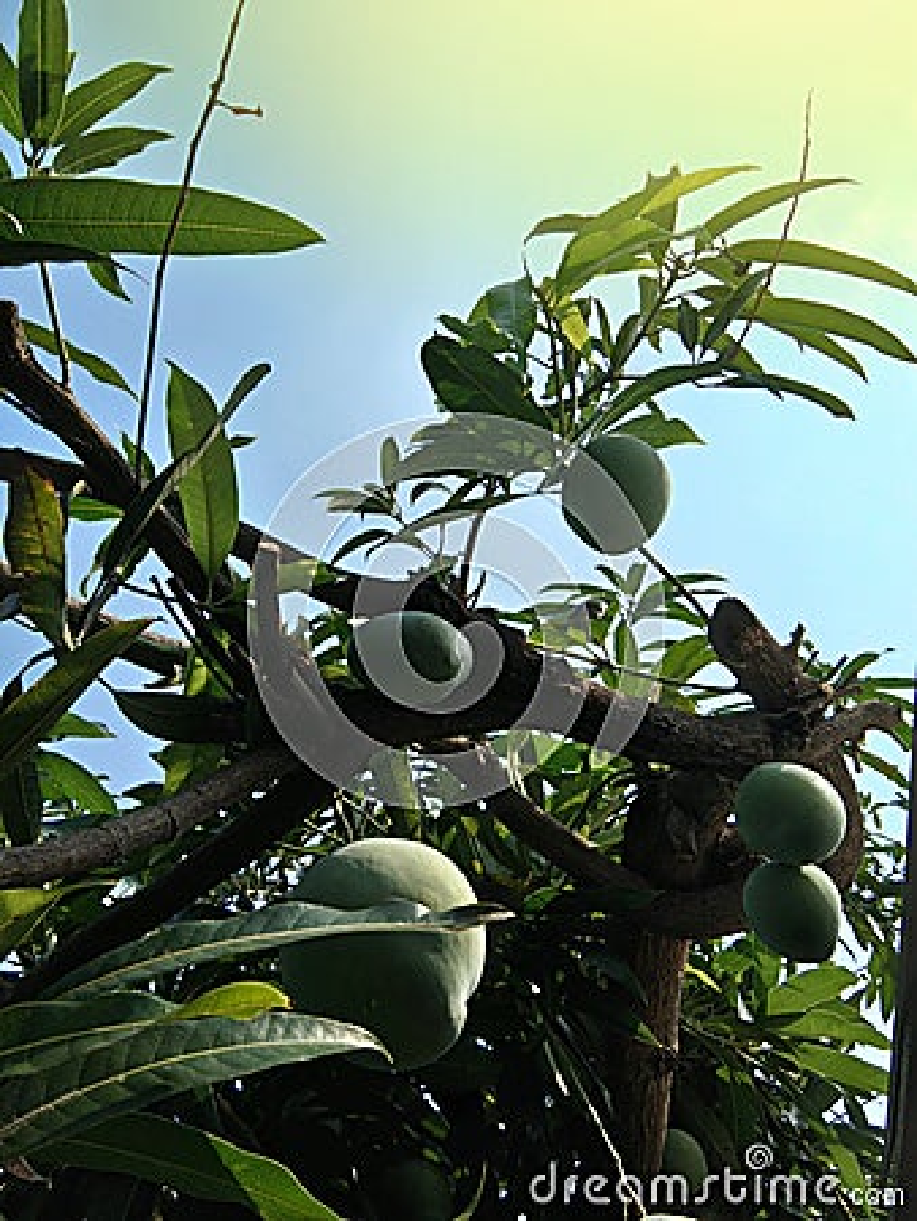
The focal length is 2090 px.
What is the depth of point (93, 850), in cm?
81.6
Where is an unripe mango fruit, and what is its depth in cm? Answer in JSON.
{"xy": [389, 961], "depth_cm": 90.7}
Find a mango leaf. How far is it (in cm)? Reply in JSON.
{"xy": [240, 940], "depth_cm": 76.2}
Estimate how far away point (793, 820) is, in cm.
113.4
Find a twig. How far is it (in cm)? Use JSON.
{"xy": [55, 324], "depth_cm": 99.5}
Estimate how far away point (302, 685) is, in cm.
107.4
